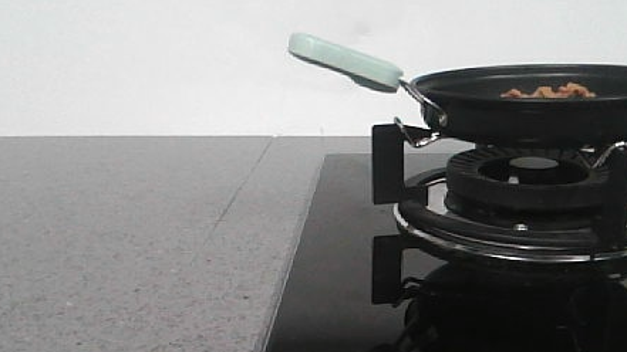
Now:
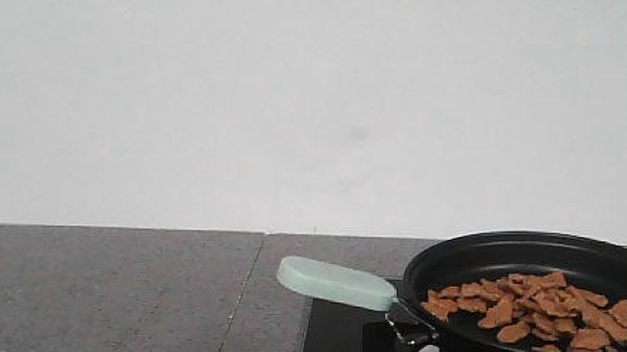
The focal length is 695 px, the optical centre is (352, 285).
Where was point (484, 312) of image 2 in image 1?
hidden
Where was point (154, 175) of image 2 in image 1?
[164, 79]
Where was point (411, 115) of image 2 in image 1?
[412, 5]
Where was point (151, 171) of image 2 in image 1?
[162, 75]
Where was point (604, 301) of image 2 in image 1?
hidden
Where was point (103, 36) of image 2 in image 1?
out of view
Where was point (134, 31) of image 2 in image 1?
out of view
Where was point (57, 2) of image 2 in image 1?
out of view
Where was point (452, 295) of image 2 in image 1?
hidden
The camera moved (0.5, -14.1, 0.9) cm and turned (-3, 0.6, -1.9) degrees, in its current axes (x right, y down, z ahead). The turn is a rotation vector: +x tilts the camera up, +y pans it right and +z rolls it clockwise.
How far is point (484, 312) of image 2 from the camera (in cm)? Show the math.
Same point in image 1: hidden, so can't triangulate
Depth ≈ 42.5 cm
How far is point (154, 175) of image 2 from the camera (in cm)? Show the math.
Same point in image 1: (164, 79)
Lens distortion: small
Corrected for the turn = (164, 79) rotated by (3, -0.6, 1.9) degrees = (161, 32)
Shift in y = 32 − 175 = -143 px
Pixels from centre = 32 − 285 = -253 px
Depth = (focal length × move down − pixels from centre × move ahead) ÷ shift = (695 × (-14.1) − (-253) × 0.9) ÷ (-143) = (-9799.5 − (-227.7)) ÷ (-143) = -9571.8 ÷ (-143) = 66.9 cm
